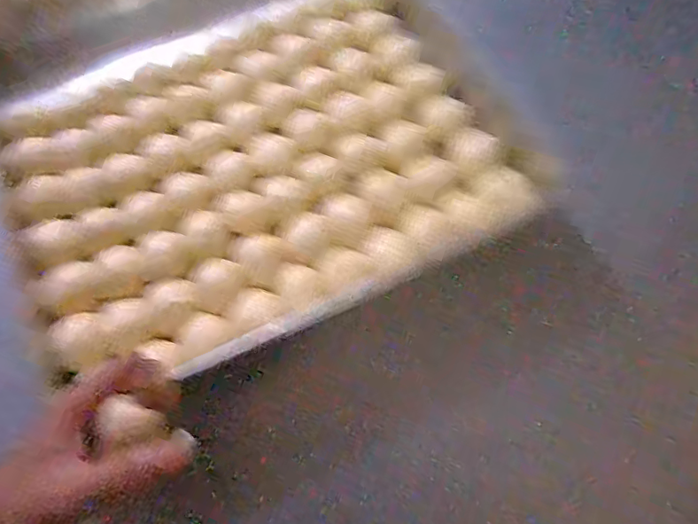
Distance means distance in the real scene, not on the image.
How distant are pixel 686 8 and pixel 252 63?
0.396 metres

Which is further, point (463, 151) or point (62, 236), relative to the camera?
point (463, 151)

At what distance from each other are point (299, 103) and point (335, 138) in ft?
0.160

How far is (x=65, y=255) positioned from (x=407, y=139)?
311 millimetres

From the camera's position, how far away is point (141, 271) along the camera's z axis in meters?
0.408

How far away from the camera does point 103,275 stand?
1.316 ft

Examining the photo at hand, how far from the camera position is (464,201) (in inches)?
17.30

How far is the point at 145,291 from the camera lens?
0.406 metres

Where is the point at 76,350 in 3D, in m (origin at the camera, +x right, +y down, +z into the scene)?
(-0.205, 0.067, 0.381)

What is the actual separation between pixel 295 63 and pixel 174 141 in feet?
0.447

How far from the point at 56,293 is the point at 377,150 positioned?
29.5 cm

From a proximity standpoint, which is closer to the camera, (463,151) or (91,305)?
(91,305)

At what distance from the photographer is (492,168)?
449 mm

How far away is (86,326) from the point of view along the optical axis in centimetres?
38.7

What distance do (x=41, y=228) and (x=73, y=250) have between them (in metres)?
0.034

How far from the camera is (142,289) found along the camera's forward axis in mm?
406

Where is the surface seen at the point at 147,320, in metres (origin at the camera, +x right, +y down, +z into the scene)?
(-0.158, 0.046, 0.400)

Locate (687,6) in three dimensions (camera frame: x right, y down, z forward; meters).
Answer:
(0.304, -0.231, 0.482)

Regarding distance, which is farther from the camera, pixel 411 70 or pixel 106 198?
pixel 411 70

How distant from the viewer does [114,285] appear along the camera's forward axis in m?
0.401

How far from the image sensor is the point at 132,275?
0.406m
